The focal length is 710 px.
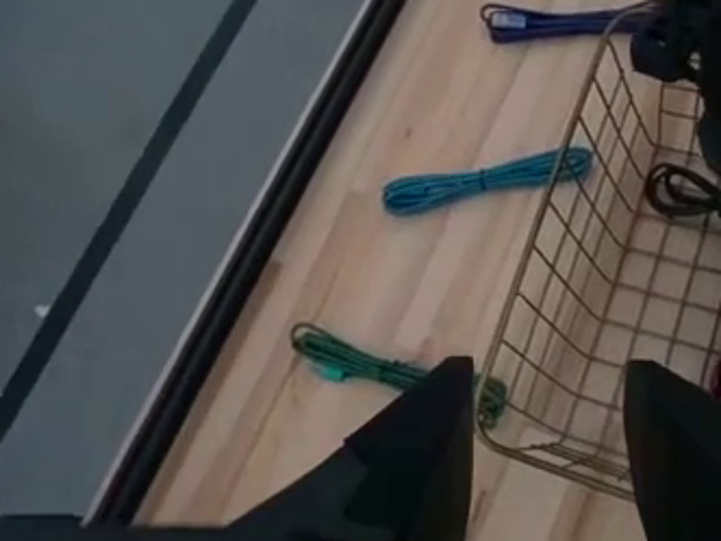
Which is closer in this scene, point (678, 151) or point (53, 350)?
point (678, 151)

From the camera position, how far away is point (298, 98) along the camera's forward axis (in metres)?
1.766

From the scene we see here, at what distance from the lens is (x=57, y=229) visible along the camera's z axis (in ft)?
6.305

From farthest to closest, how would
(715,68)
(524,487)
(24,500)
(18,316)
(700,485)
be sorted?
(18,316), (24,500), (524,487), (715,68), (700,485)

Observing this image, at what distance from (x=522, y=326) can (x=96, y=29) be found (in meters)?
1.980

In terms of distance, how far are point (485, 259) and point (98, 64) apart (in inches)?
72.23

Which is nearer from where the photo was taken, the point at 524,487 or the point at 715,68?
the point at 715,68

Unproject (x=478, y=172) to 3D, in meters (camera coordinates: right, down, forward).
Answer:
(0.093, -0.076, 0.544)

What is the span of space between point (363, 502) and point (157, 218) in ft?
5.940

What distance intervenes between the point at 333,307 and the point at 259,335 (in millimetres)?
65

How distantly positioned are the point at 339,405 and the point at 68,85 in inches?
72.58

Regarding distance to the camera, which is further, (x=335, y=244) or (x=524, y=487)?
(x=335, y=244)

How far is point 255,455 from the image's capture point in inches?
21.58

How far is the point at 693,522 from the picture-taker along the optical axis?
2.91 inches

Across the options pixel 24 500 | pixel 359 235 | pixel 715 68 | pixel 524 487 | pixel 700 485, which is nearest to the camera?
pixel 700 485

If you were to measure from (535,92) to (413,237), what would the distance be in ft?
0.513

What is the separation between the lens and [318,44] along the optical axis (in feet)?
5.911

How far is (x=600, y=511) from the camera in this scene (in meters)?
0.437

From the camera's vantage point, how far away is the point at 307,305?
0.575 meters

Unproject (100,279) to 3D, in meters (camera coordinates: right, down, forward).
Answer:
(-0.600, 0.021, 1.809)

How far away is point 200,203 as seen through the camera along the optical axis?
1.769m

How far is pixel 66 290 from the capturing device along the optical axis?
184.1 centimetres

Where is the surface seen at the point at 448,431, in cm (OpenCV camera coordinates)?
(1.0, 1.8, 7.9)
